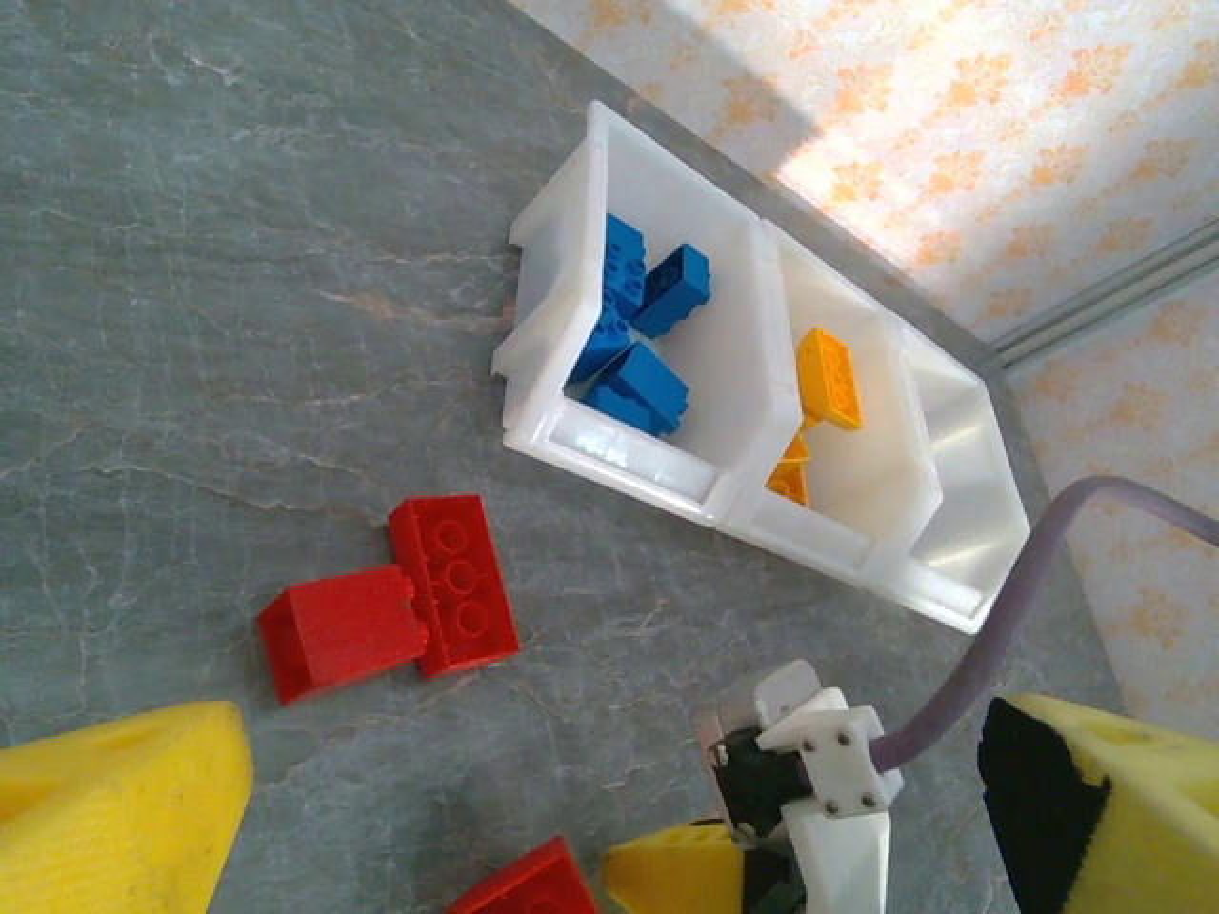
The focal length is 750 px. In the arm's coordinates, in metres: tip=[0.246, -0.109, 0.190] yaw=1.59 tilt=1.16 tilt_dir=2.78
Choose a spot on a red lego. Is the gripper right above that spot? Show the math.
Red lego: at (345, 629)
Where the gripper would land: (214, 845)
Error right in the image ≈ 0.015 m
Error up in the image ≈ 0.059 m
Image right, in the arm's axes = (cos(yaw), sin(yaw)) = (cos(1.59), sin(1.59)) = (-0.019, 1.000)
Image up, in the arm's axes = (-sin(yaw), cos(yaw)) = (-1.000, -0.019)
Move = error right · image right + error up · image up = 0.015 · (-0.019, 1.000) + 0.059 · (-1.000, -0.019) = (-0.059, 0.014) m
Goal = tip + move = (0.246, -0.109) + (-0.059, 0.014) = (0.187, -0.095) m
Length of the move = √((-0.059)² + 0.014²) = 0.061 m
Lined up (within 0.02 m)? 0.061 ≥ 0.02, so no
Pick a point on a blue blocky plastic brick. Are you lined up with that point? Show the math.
Blue blocky plastic brick: at (679, 284)
Where the gripper would land: (214, 845)
Error right in the image ≈ 0.154 m
Error up in the image ≈ 0.278 m
Image right, in the arm's axes = (cos(yaw), sin(yaw)) = (cos(1.59), sin(1.59)) = (-0.019, 1.000)
Image up, in the arm's axes = (-sin(yaw), cos(yaw)) = (-1.000, -0.019)
Move = error right · image right + error up · image up = 0.154 · (-0.019, 1.000) + 0.278 · (-1.000, -0.019) = (-0.281, 0.149) m
Goal = tip + move = (0.246, -0.109) + (-0.281, 0.149) = (-0.035, 0.040) m
Length of the move = √((-0.281)² + 0.149²) = 0.318 m
Lined up (within 0.02 m)? 0.318 ≥ 0.02, so no
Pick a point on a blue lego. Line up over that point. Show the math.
Blue lego: at (637, 376)
Where the gripper would land: (214, 845)
Error right in the image ≈ 0.133 m
Error up in the image ≈ 0.212 m
Image right, in the arm's axes = (cos(yaw), sin(yaw)) = (cos(1.59), sin(1.59)) = (-0.019, 1.000)
Image up, in the arm's axes = (-sin(yaw), cos(yaw)) = (-1.000, -0.019)
Move = error right · image right + error up · image up = 0.133 · (-0.019, 1.000) + 0.212 · (-1.000, -0.019) = (-0.215, 0.129) m
Goal = tip + move = (0.246, -0.109) + (-0.215, 0.129) = (0.031, 0.020) m
Length of the move = √((-0.215)² + 0.129²) = 0.251 m
Lined up before moving (within 0.02 m)? 0.251 ≥ 0.02, so no
